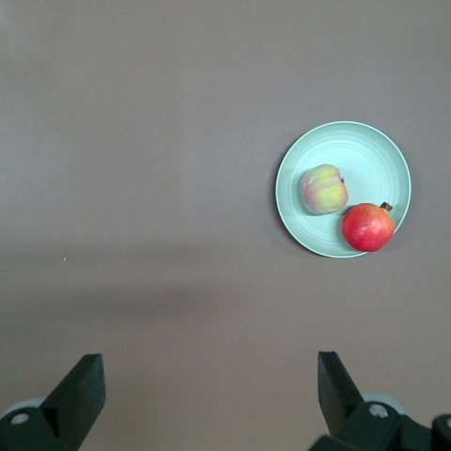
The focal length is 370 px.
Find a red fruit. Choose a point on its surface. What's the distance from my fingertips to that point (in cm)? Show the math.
Where the fingertips would meet: at (211, 359), depth ≈ 16.4 cm
Red fruit: at (367, 225), depth ≈ 56.3 cm
Forward = object depth - fingertip depth = 56.3 - 16.4 = 39.9 cm
Right of the fingertips ≈ 21.7 cm
Down from the fingertips ≈ -6.1 cm
Total distance = √(forward² + right² + down²) = √(39.9² + 21.7² + (-6.1)²) = 45.8 cm
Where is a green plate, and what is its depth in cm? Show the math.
Pixel: (371, 163)
Opposite edges: (287, 227), (398, 148)
Apparent size = √((398 - 287)² + (227 - 148)²) = 136 px
Physical size ≈ 22.7 cm
Distance from the camera = focal length × physical size / apparent size = 370 × 22.7 / 136 = 61.8 cm
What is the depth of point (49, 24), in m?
0.597
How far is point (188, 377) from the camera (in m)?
0.648
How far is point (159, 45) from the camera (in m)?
0.601
